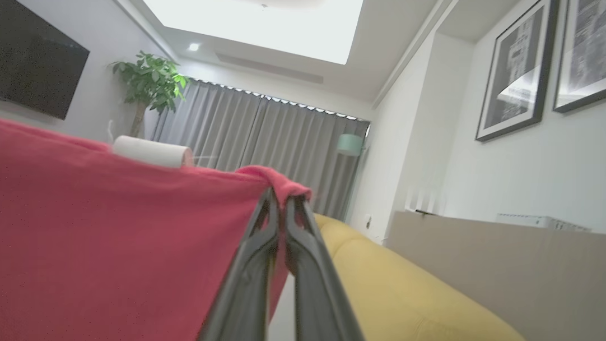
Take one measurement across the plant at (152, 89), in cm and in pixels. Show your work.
True span: about 74.9 cm
Opposite edges: (125, 97), (186, 80)
Span in pixels = sqrt((186 - 125)^2 + (97 - 80)^2) = 63 px
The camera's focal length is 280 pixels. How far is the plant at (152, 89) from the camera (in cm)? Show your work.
Distance = focal length * true span / span in pixels = 280 * 74.9 / 63 = 332.9 cm
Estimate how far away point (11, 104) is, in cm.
207.8
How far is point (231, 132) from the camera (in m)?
3.946
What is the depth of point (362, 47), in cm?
264.3
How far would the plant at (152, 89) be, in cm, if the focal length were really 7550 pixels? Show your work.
Distance = focal length * true span / span in pixels = 7550 * 74.9 / 63 = 8976.1 cm
